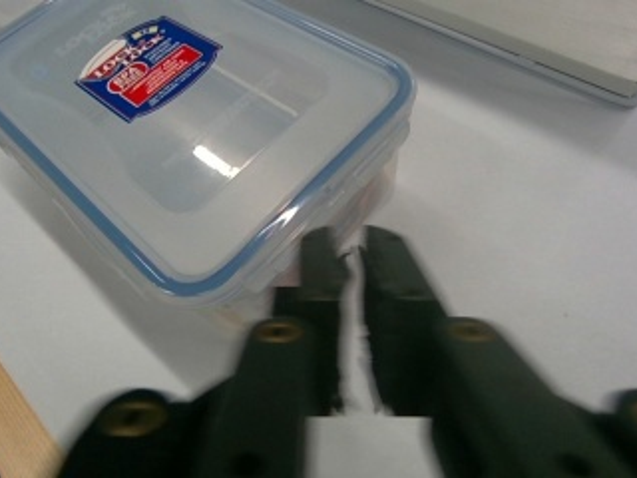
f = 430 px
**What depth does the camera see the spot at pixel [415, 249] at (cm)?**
Somewhere near 20.9 centimetres.

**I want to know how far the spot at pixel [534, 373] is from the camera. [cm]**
Roughly 6.3 centimetres.

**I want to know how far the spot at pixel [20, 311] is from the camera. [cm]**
21.8 centimetres or so.

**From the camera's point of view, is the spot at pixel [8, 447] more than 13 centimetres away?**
yes

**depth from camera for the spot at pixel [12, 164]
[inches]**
Around 10.5 inches.

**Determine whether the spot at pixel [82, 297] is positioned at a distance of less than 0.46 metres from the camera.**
yes

